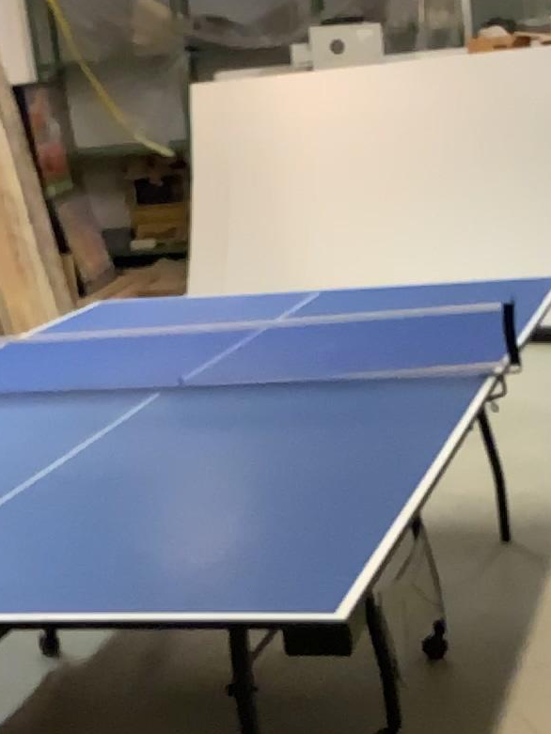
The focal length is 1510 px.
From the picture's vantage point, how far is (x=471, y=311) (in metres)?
3.40

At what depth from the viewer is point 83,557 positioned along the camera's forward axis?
7.48 ft

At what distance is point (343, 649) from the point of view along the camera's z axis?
11.5ft

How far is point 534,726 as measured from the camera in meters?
3.20

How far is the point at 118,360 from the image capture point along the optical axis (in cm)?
343

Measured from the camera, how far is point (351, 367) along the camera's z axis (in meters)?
3.24

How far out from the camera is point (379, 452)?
2633 millimetres

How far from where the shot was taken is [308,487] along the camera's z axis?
2491 mm
